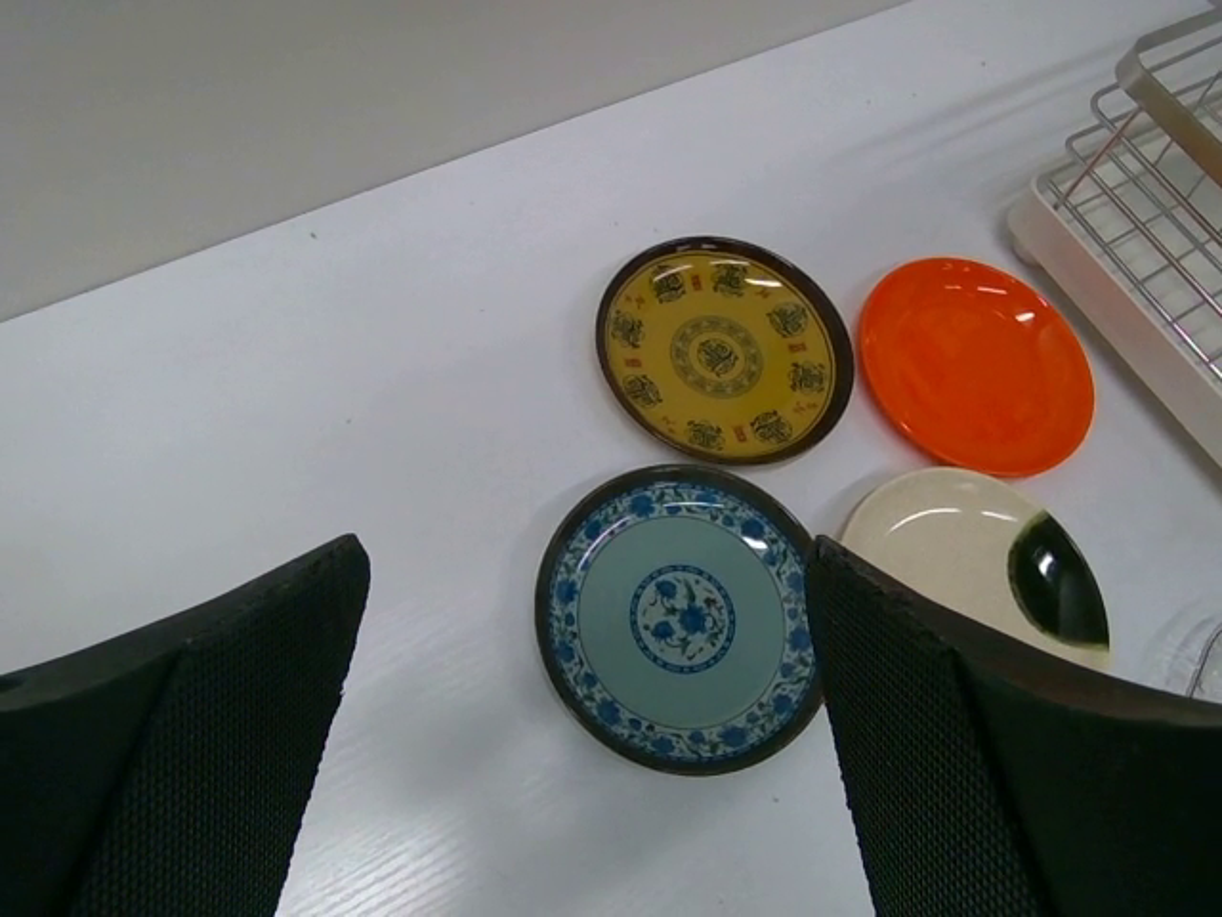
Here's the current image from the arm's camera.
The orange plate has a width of 15.0 cm.
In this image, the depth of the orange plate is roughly 45.8 cm.
